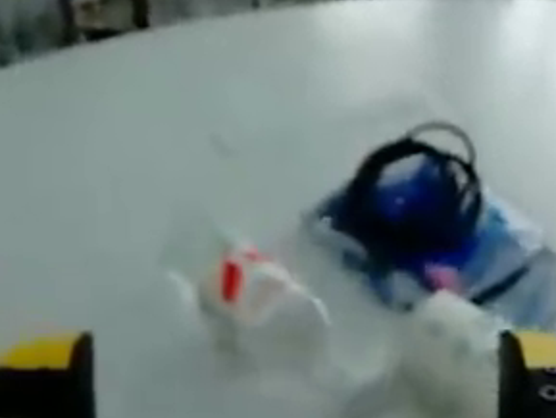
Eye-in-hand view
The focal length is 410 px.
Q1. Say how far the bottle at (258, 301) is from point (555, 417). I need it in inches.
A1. roughly 7.1 in

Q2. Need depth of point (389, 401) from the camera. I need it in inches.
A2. Roughly 8.8 in.

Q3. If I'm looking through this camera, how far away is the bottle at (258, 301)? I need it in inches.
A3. Roughly 9.1 in.

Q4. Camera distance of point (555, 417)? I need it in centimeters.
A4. Around 6.4 cm.

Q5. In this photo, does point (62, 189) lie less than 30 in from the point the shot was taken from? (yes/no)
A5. yes

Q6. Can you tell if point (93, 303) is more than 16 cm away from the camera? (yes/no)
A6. yes

